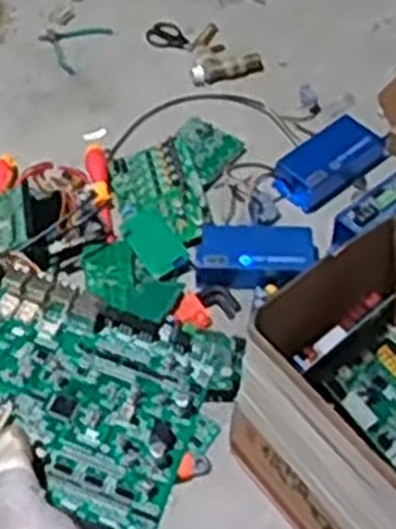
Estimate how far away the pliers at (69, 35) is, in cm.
167.1
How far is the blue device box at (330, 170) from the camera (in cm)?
137.2
